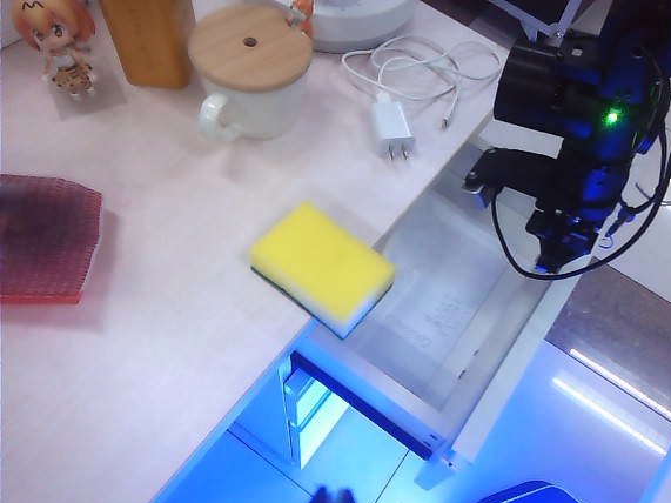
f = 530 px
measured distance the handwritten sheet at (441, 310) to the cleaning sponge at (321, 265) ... 25.5 centimetres
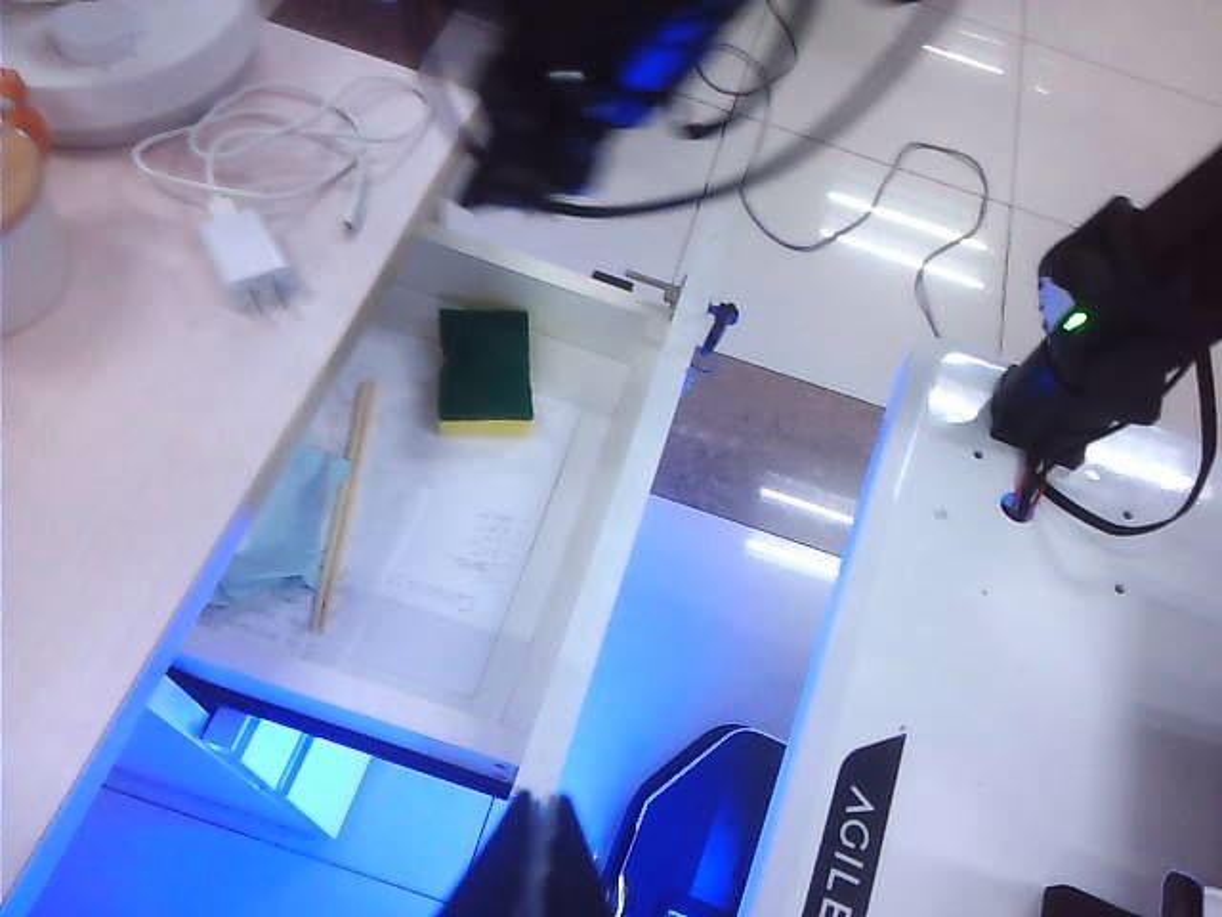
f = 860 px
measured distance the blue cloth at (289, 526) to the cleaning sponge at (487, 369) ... 18.8 centimetres
